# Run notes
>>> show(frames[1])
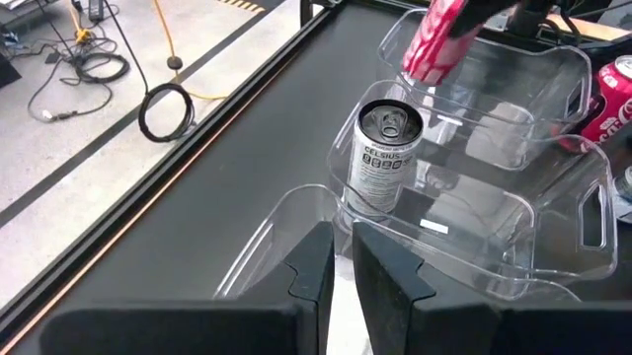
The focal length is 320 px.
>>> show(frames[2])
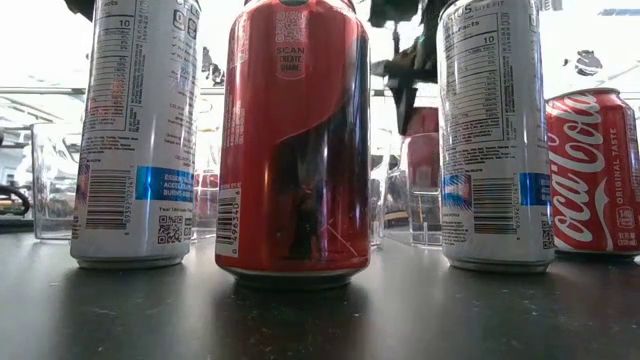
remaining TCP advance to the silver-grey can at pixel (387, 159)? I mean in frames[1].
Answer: 15.6 cm
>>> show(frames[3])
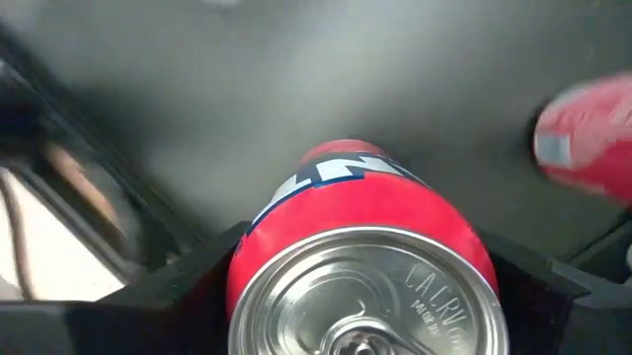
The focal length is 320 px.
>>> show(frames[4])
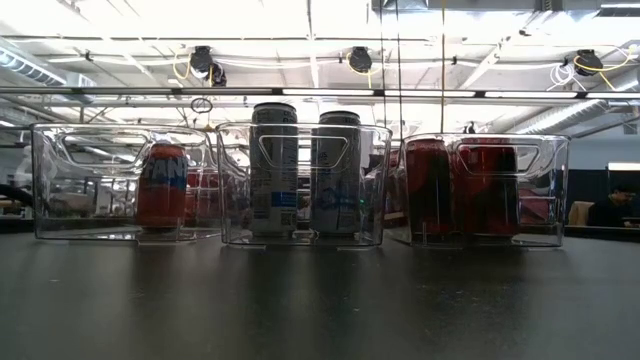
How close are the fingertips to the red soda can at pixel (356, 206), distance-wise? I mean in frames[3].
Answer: 4.4 cm
